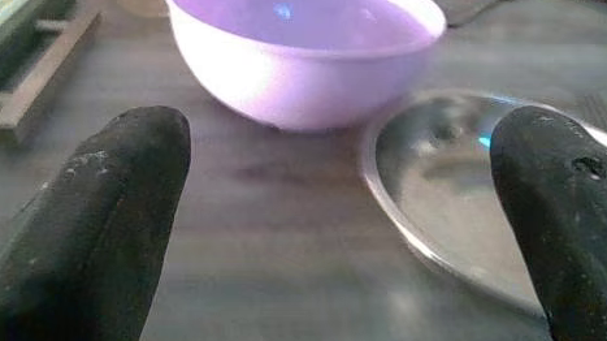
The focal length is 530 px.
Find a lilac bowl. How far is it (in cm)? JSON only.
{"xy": [300, 37], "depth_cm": 31.0}
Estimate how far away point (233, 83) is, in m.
0.230
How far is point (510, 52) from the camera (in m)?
0.408
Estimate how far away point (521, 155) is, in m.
0.089
